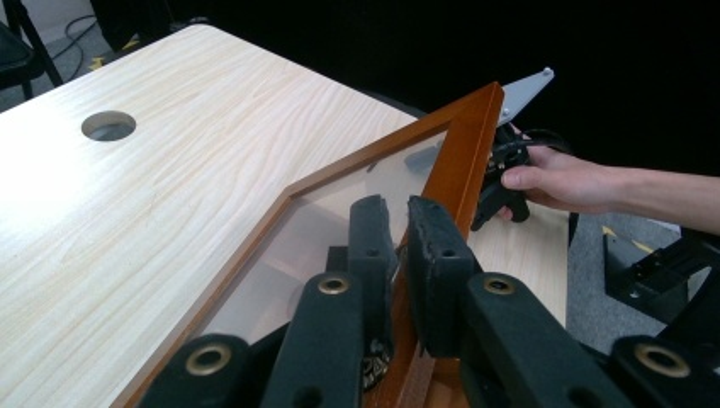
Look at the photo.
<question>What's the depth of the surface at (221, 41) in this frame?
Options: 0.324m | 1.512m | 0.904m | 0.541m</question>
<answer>0.541m</answer>
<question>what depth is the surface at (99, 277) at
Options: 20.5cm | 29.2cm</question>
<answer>29.2cm</answer>
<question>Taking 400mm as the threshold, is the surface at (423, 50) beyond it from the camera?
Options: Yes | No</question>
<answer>Yes</answer>
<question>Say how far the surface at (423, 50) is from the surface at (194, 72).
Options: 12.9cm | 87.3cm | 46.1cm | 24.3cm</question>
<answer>46.1cm</answer>
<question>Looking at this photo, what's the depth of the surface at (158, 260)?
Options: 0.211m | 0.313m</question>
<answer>0.313m</answer>
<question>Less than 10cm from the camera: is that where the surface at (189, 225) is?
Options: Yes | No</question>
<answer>No</answer>
